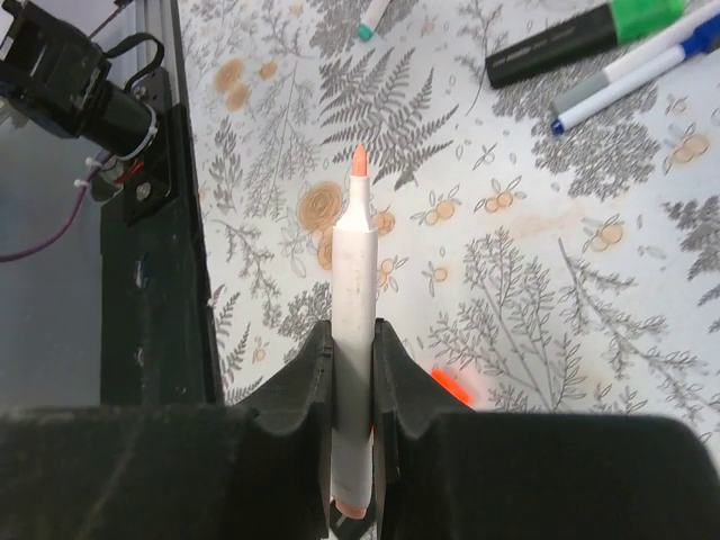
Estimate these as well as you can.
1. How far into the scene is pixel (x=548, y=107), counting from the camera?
26.6 cm.
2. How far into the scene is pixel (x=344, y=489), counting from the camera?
12.7 cm.
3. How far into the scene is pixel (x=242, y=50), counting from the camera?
44.7 cm.
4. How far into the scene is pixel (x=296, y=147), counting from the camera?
36.2 cm.
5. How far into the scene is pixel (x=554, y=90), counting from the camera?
26.8 cm.
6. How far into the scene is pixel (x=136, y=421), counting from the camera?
3.4 cm.
